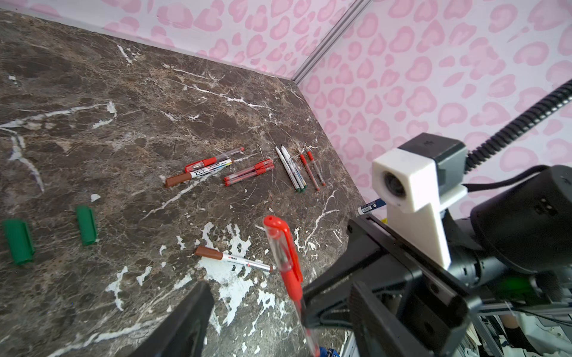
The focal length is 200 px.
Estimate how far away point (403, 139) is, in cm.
71.8
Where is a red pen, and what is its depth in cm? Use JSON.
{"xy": [197, 165], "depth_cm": 35.8}
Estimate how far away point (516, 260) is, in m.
0.151
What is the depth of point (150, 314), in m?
0.237
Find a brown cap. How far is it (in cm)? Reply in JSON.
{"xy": [205, 252], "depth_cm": 29.7}
